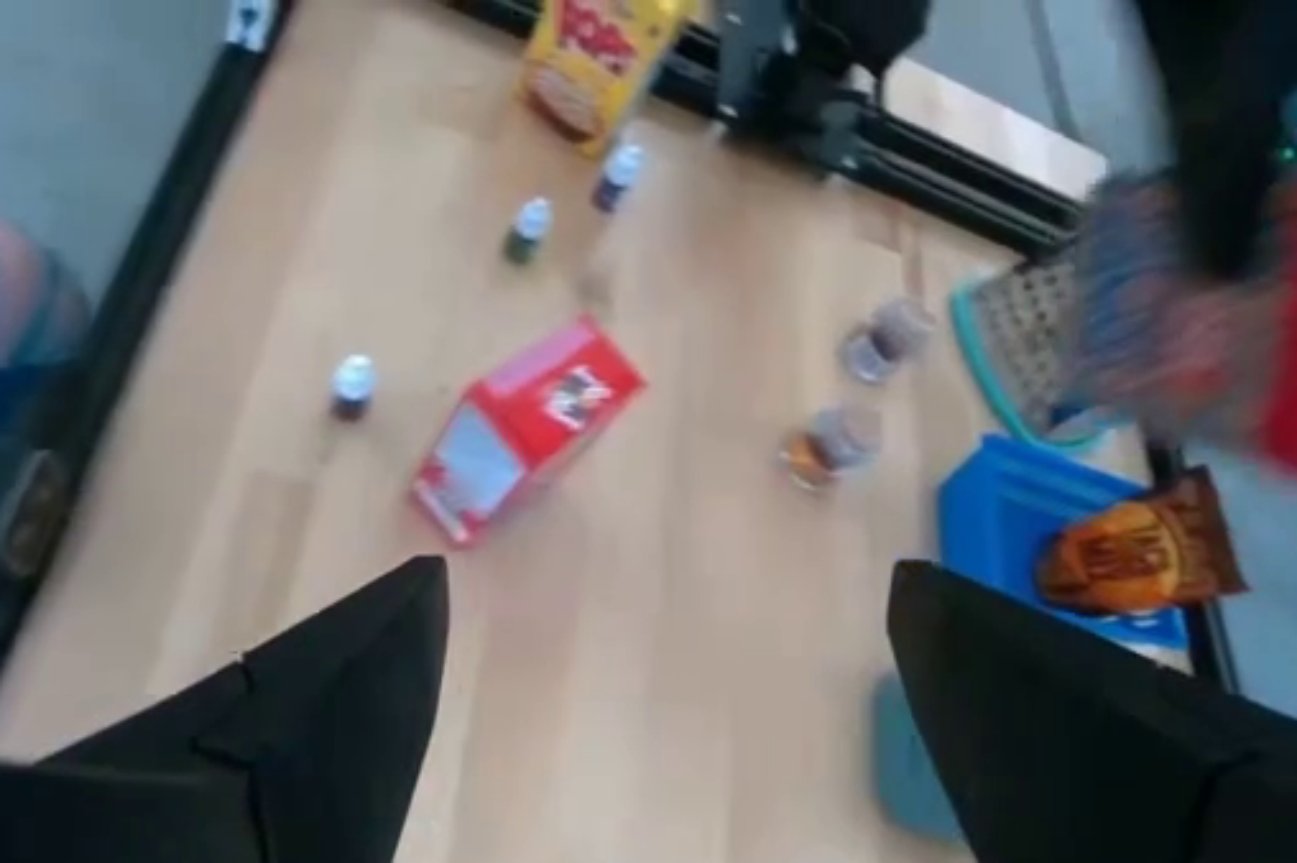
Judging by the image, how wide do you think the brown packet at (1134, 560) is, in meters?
0.07 m
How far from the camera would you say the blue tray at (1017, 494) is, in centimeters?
58 cm
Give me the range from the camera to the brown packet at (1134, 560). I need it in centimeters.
51 cm
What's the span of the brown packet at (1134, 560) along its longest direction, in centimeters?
11 cm
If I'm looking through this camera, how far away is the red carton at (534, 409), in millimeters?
331 mm
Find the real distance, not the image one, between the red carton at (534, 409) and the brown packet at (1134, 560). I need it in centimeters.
41 cm
